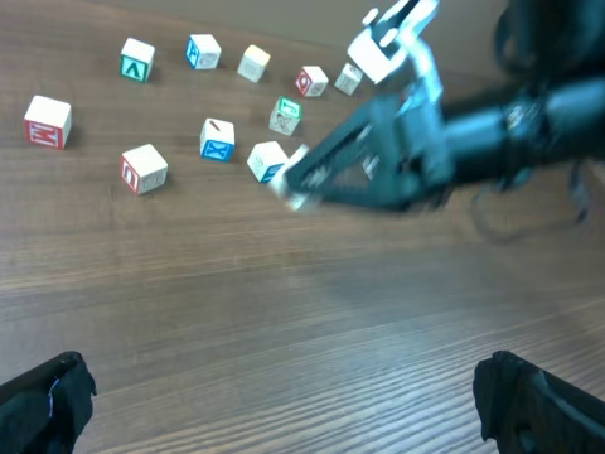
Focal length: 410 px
### Say whether the blue-printed cube at pixel column 217, row 143 is left of the gripper. Return a boolean.
true

